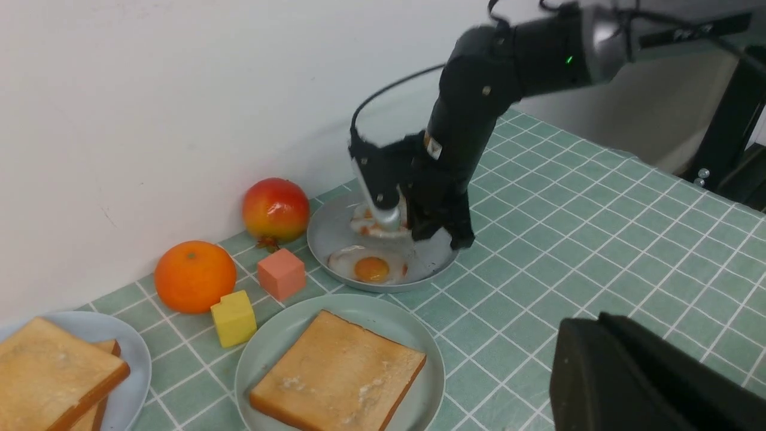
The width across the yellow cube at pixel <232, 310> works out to 37 millimeters.
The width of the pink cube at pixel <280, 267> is 55 millimeters.
